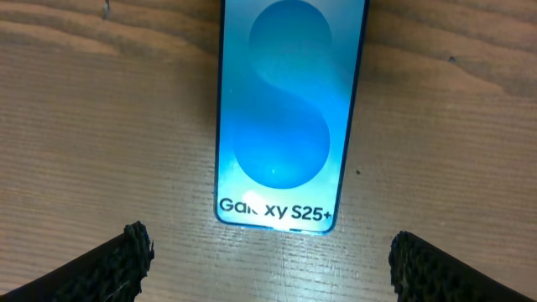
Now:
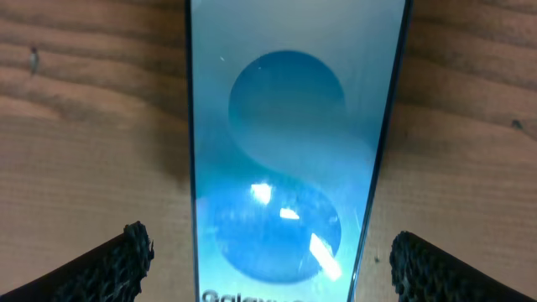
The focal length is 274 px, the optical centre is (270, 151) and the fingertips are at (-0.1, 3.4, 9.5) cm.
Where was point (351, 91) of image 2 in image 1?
[335, 30]
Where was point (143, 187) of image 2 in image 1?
[179, 110]
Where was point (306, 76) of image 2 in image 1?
[305, 19]
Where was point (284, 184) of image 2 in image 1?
[288, 103]
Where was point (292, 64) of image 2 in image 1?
[294, 9]
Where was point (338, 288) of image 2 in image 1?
[328, 192]
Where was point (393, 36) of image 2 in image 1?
out of view
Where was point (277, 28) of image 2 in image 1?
out of view
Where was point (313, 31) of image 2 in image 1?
out of view
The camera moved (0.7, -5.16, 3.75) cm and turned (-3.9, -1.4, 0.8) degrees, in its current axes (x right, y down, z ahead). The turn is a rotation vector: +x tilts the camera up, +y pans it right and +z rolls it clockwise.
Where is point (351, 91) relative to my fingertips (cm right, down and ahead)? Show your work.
Match in image 1: (335, 30)
Lens distortion: small
With the camera's turn undone = (335, 30) rotated by (3.9, 1.4, -0.8) degrees = (343, 5)
Shift in y = 5 - 91 = -86 px
Pixels from centre = 5 - 151 = -146 px
Depth = (focal length * move down - pixels from centre * move ahead) / shift = (274 * (-5.16) - (-146) * 3.75) / (-86) = (-1413.84 - (-547.5)) / (-86) = -866.34 / (-86) = 10.1 cm
Right of the camera = (x - centre x) * depth / focal length = (351 - 270) * 10.1 / 274 = 3.0 cm
Down from the camera = (y - centre y) * depth / focal length = (91 - 151) * 10.1 / 274 = -2.2 cm
Offset = (right, down, depth) - fingertips = (3.0, -2.2, 10.1) - (-0.1, 3.4, 9.5) = (3.1, -5.6, 0.6) cm
Is that point where the fingertips would close? no
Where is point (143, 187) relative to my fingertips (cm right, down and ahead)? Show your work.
Match in image 1: (179, 110)
Lens distortion: small
With the camera's turn undone = (179, 110) rotated by (3.9, 1.4, -0.8) degrees = (185, 92)
Shift in y = 92 - 187 = -95 px
Pixels from centre = 92 - 151 = -59 px
Depth = (focal length * move down - pixels from centre * move ahead) / shift = (274 * (-5.16) - (-59) * 3.75) / (-95) = (-1413.84 - (-221.25)) / (-95) = -1192.59 / (-95) = 12.6 cm
Right of the camera = (x - centre x) * depth / focal length = (143 - 270) * 12.6 / 274 = -5.8 cm
Down from the camera = (y - centre y) * depth / focal length = (187 - 151) * 12.6 / 274 = 1.7 cm
Offset = (right, down, depth) - fingertips = (-5.8, 1.7, 12.6) - (-0.1, 3.4, 9.5) = (-5.7, -1.7, 3.1) cm
Is that point where the fingertips would close? no
